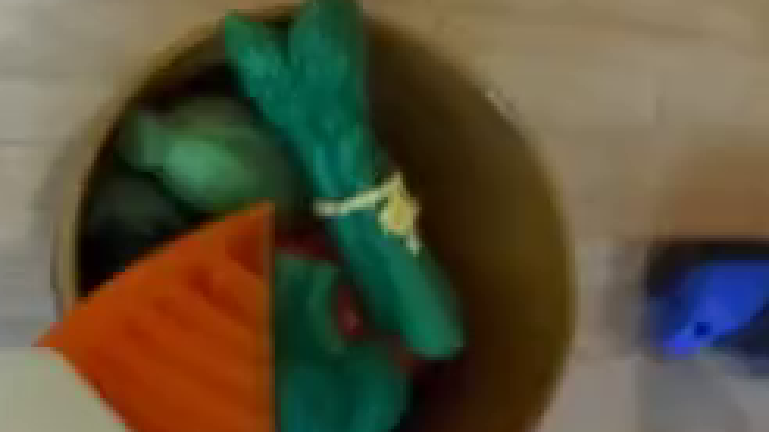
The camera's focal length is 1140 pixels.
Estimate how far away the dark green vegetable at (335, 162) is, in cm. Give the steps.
Actual span ≈ 9.1 cm
Edges: (291, 22), (390, 333)
Span in pixels = √((390 - 291)² + (333 - 22)²) = 326 px
Depth = focal length · actual span / span in pixels = 1140 · 9.1 / 326 = 31.8 cm
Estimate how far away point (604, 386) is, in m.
0.439
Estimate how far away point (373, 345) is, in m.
0.307
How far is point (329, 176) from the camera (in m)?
0.317
